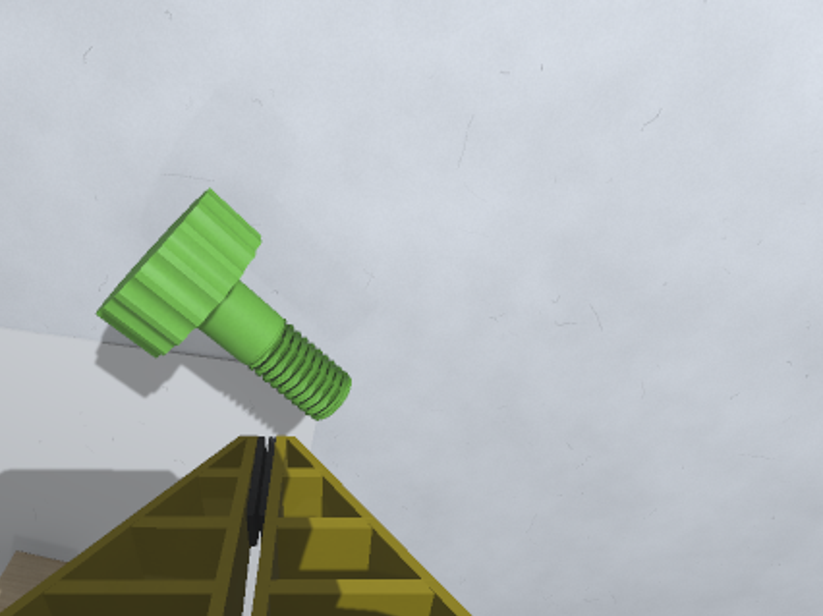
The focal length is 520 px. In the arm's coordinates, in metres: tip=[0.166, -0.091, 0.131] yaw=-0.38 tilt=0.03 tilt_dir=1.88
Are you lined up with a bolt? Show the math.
Bolt: at (236, 323)
Going straight down, the gripper lands at: (299, 259)
Gap right in the picture ≈ -0.016 m
Gap up in the picture ≈ -0.006 m
Picture right, in the arm's axes = (cos(yaw), sin(yaw)) = (cos(-0.38), sin(-0.38)) = (0.929, -0.371)
Picture up, in the arm's axes = (-sin(yaw), cos(yaw)) = (0.371, 0.929)
Move = gap right × picture right + gap up × picture up = -0.016 × (0.929, -0.371) + (-0.006) × (0.371, 0.929) = (-0.017, 0.000) m
New position = tip + move = (0.166, -0.091) + (-0.017, 0.000) = (0.149, -0.091) m
Distance to move = √((-0.017)² + 0.000²) = 0.017 m
Lined up (within 0.02 m)? 0.017 < 0.02, so yes
